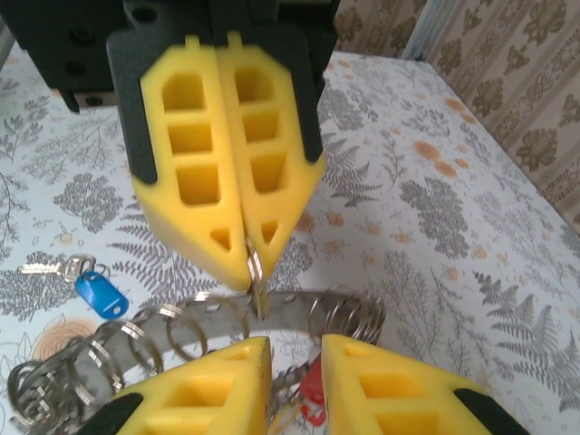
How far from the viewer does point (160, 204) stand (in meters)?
0.086

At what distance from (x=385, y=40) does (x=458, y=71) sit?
168mm

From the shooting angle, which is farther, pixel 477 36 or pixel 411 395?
pixel 477 36

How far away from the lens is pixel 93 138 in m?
0.385

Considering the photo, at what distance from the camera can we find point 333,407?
0.073 m

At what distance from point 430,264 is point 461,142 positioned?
27.0cm

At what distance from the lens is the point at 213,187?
3.80 inches

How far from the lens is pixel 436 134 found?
0.553m

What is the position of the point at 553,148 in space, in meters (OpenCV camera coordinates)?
(0.396, -0.105, 0.532)

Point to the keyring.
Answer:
(214, 313)

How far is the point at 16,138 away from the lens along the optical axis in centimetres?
36.0

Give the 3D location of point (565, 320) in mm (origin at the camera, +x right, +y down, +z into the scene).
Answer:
(291, 110, 373)

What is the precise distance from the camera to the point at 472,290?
0.370 m

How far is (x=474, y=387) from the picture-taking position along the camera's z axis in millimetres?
64

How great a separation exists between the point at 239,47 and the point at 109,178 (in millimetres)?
312

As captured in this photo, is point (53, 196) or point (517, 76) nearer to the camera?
point (53, 196)

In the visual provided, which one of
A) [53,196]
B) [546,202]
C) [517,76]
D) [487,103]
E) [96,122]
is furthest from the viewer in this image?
[487,103]

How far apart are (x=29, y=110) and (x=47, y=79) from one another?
1.178 ft
